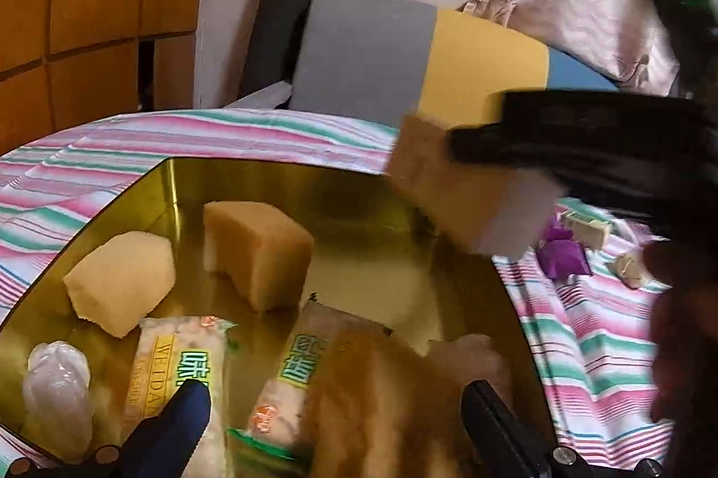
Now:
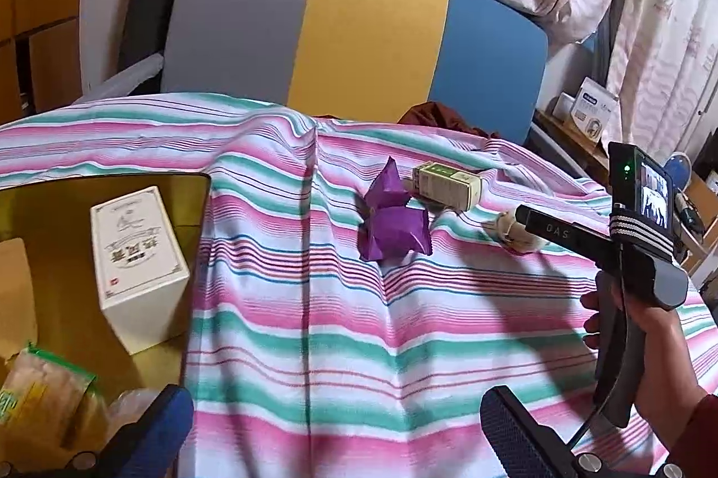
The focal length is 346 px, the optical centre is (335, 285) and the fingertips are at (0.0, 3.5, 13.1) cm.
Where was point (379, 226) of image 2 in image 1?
[553, 254]
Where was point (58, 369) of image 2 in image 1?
[363, 320]
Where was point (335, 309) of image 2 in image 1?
[548, 305]
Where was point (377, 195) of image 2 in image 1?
[548, 232]
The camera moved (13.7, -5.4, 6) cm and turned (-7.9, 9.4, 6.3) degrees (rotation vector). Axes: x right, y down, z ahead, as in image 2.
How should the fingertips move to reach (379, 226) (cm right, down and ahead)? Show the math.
Match in image 1: (553, 254)
Lens distortion: too large to triangulate
Depth ≈ 27.2 cm
Right of the camera = (x − centre x) × depth ÷ focal length = (379 − 335) × 27.2 ÷ 346 = 3.5 cm
Down from the camera = (y − centre y) × depth ÷ focal length = (226 − 285) × 27.2 ÷ 346 = -4.6 cm
From the fingertips = (right, down, depth) − fingertips = (3.5, -4.6, 27.2) − (0.0, 3.5, 13.1) = (3.5, -8.1, 14.1) cm
Is that point where the fingertips would close? no
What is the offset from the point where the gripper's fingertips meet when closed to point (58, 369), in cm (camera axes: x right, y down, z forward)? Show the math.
Match in image 1: (363, 320)
Lens distortion: too large to triangulate
Depth ≈ 14.2 cm
Right of the camera ≈ -15.4 cm
Down from the camera ≈ 4.7 cm
From the fingertips = (right, down, depth) − fingertips = (-15.4, 4.7, 14.2) − (0.0, 3.5, 13.1) = (-15.4, 1.2, 1.1) cm
Is that point where the fingertips would close? no
